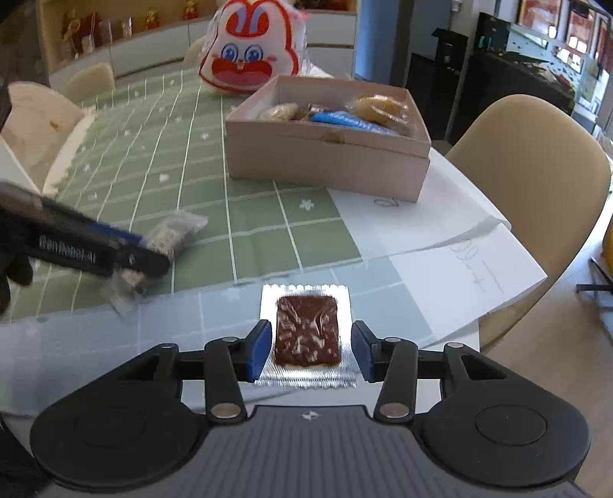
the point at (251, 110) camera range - 30.3 cm
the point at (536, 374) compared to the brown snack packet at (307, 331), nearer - the brown snack packet at (307, 331)
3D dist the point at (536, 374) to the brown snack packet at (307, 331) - 126.8 cm
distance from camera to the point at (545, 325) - 97.6 cm
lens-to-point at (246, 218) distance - 24.8 cm
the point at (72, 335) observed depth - 16.2 cm
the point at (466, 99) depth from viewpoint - 179.1 cm
